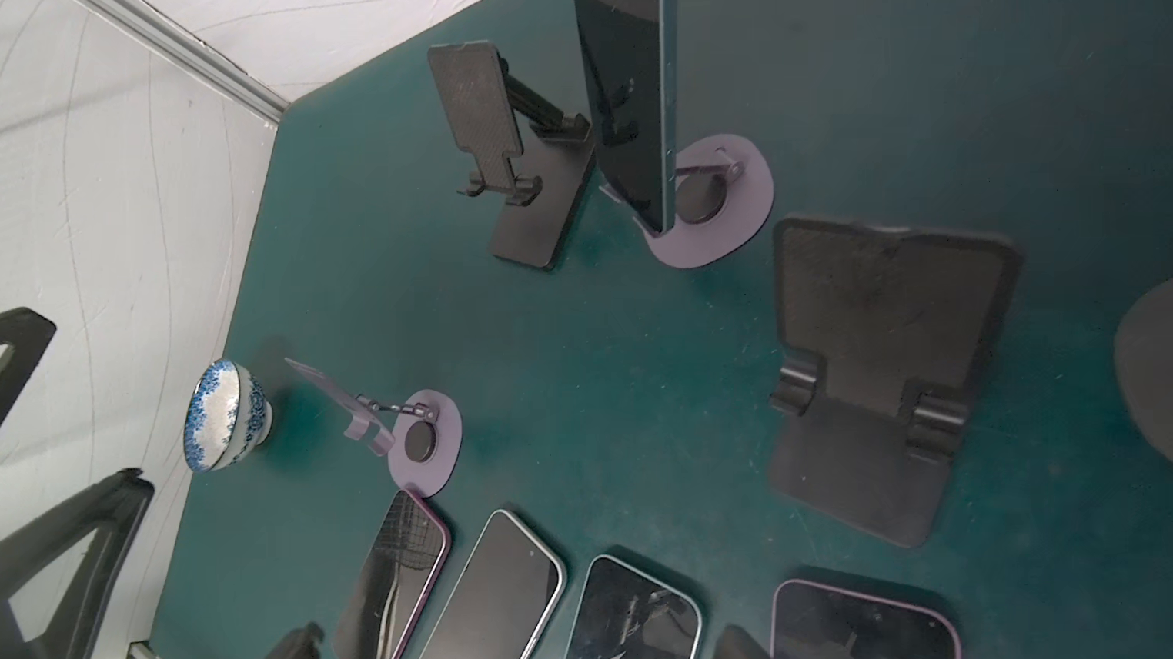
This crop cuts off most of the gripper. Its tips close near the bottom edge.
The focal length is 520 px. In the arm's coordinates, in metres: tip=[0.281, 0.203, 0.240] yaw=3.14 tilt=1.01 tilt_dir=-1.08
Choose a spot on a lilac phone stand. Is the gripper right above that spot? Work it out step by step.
Lilac phone stand: pixel (721, 161)
Where the gripper would land: (773, 603)
Error right in the picture ≈ 0.017 m (measured parallel to the ground, though from here the point appears left of the landing spot)
Error up in the picture ≈ 0.233 m
Picture right, in the arm's axes = (cos(yaw), sin(yaw)) = (cos(3.14), sin(3.14)) = (-1.000, 0.002)
Picture up, in the arm's axes = (-sin(yaw), cos(yaw)) = (-0.002, -1.000)
Move = error right × picture right + error up × picture up = 0.017 × (-1.000, 0.002) + 0.233 × (-0.002, -1.000) = (-0.017, -0.233) m
Goal = tip + move = (0.281, 0.203) + (-0.017, -0.233) = (0.264, -0.030) m
Length of the move = √((-0.017)² + (-0.233)²) = 0.234 m
Lined up (within 0.02 m)? 0.234 ≥ 0.02, so no
